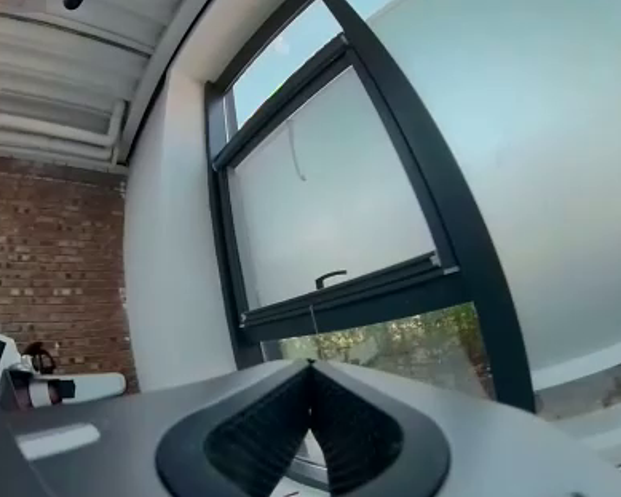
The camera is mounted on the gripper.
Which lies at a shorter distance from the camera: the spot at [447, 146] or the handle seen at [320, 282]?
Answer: the spot at [447, 146]
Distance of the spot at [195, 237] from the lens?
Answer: 98.4 cm
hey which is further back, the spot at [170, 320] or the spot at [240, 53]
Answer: the spot at [240, 53]
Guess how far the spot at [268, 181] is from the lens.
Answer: 97.4 cm
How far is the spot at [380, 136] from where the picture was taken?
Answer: 65.6 cm
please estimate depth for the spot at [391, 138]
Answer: 56.0 cm
